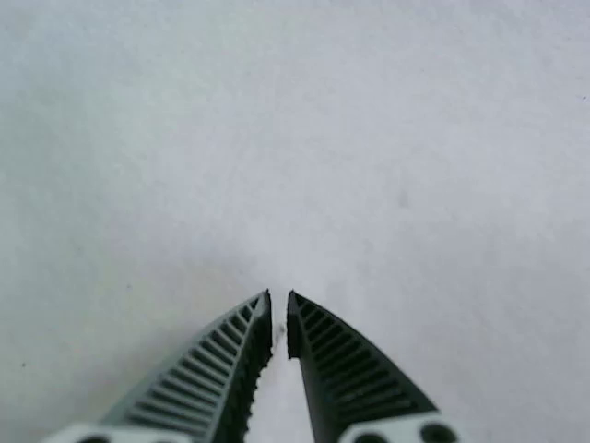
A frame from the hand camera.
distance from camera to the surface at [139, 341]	14.9 centimetres.
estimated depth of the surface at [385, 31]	22.1 centimetres.
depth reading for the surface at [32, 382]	14.0 centimetres.
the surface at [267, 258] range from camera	16.7 centimetres.
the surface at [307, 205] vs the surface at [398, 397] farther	The surface at [307, 205].
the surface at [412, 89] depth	20.9 centimetres.
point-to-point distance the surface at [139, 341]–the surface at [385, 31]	19.1 centimetres.
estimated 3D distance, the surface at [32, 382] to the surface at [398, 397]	12.4 centimetres.
